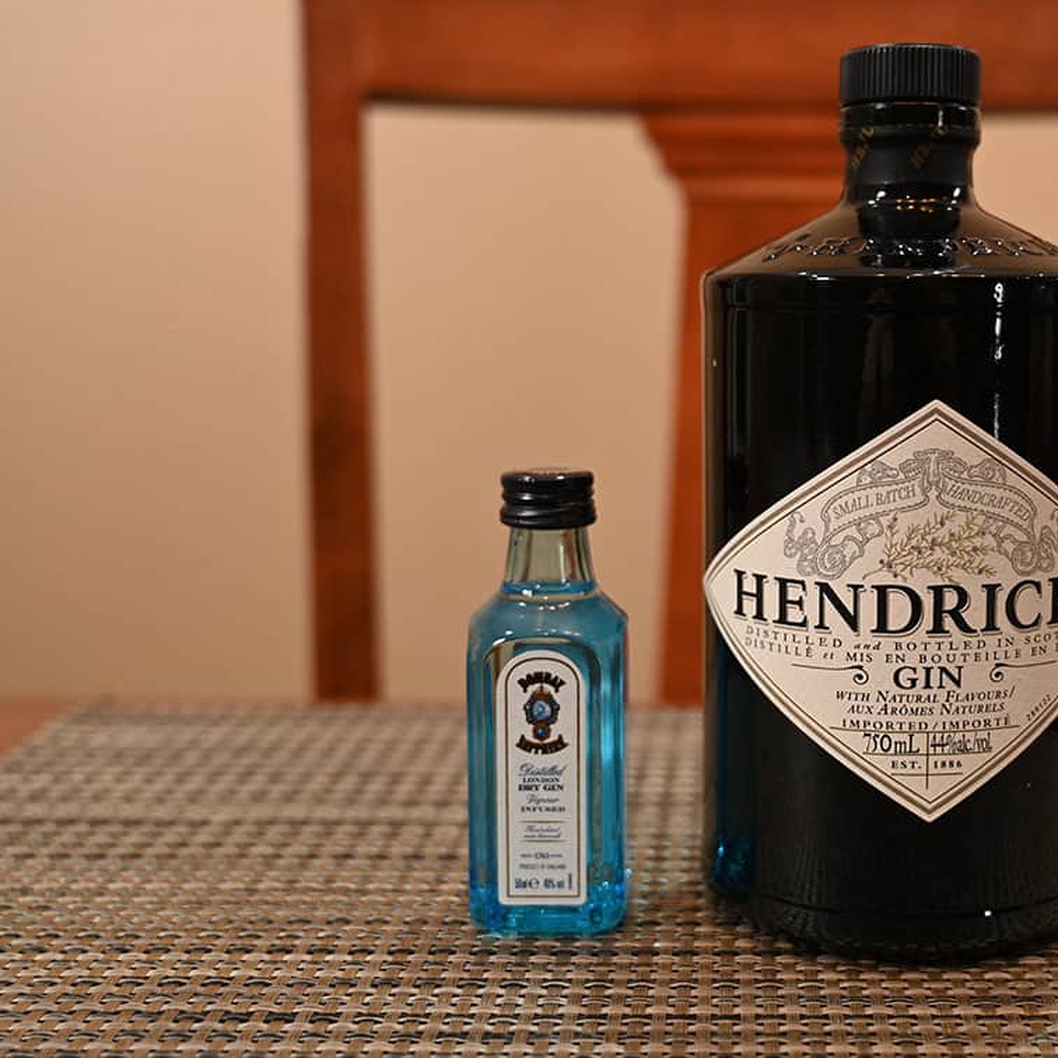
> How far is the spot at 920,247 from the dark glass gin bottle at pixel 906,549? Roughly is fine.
0.07 m.
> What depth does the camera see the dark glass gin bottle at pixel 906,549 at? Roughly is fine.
0.54 m.
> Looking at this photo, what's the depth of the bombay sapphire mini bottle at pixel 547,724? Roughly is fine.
0.56 m.
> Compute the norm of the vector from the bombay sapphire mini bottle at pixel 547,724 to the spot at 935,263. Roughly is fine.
0.14 m.
